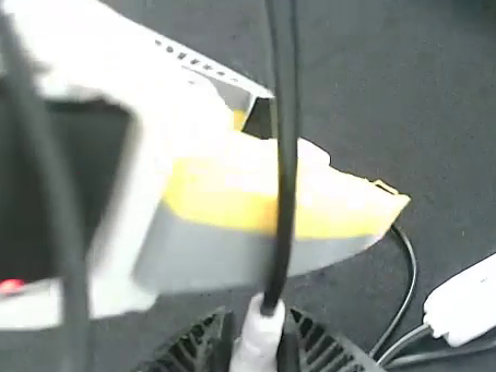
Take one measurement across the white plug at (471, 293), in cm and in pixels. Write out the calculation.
True span ≈ 3.0 cm
Edge pixels: (459, 274), (492, 327)
Span in pixels = √((492 - 459)² + (327 - 274)²) = 62 px
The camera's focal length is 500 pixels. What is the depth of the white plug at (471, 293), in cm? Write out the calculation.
Depth = focal length × true span / span in pixels = 500 × 3.0 / 62 = 24.2 cm
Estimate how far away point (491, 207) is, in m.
0.301
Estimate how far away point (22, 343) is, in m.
0.226
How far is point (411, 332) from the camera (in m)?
0.253
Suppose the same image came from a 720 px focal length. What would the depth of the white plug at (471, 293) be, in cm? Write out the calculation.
Depth = focal length × true span / span in pixels = 720 × 3.0 / 62 = 34.8 cm
